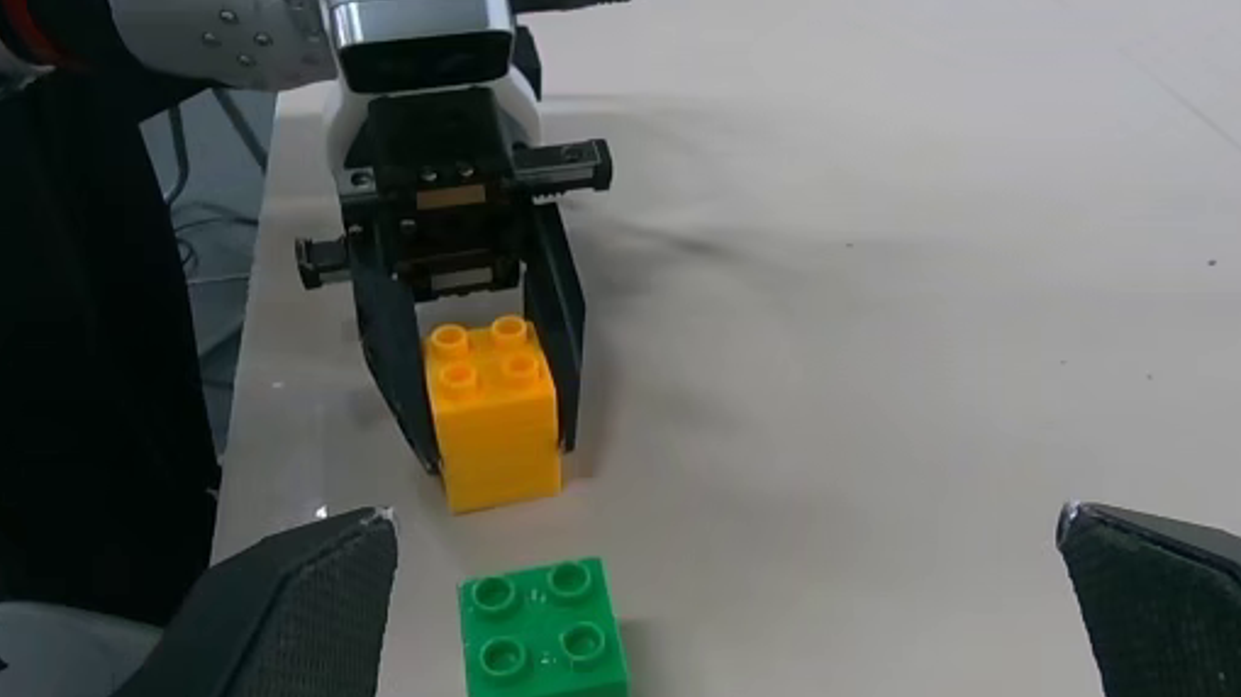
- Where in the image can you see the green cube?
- (547, 671)
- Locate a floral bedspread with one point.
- Floral bedspread not visible.
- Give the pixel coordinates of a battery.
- Not in the image.
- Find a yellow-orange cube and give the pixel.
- (486, 413)
